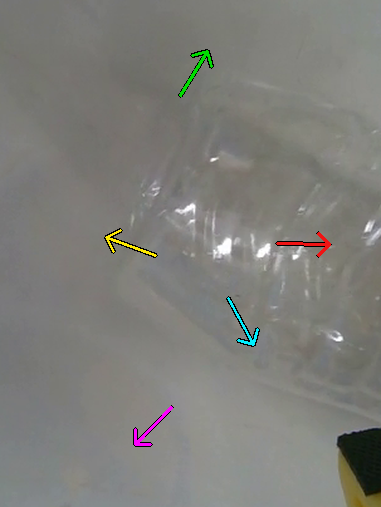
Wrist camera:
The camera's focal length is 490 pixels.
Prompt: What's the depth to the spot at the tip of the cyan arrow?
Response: 172 mm

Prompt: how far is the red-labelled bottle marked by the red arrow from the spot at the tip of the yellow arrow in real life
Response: 71 mm

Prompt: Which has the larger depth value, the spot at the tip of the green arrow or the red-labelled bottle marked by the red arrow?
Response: the red-labelled bottle marked by the red arrow

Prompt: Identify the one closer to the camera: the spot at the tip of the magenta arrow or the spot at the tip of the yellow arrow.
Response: the spot at the tip of the yellow arrow

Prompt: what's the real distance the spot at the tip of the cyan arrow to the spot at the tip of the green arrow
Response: 97 mm

